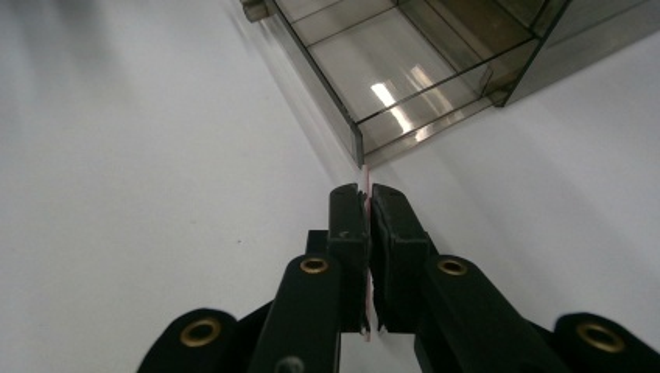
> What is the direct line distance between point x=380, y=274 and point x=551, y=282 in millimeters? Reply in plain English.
I get 82 millimeters.
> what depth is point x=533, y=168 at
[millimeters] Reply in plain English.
Point x=533, y=168 sits about 141 millimeters away.
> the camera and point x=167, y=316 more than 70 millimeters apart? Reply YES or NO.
YES
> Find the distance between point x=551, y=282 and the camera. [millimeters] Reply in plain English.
It's 122 millimeters away.
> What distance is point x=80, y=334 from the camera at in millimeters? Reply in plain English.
It's about 128 millimeters away.
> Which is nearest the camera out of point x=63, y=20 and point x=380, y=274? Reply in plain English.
Point x=380, y=274, I think.
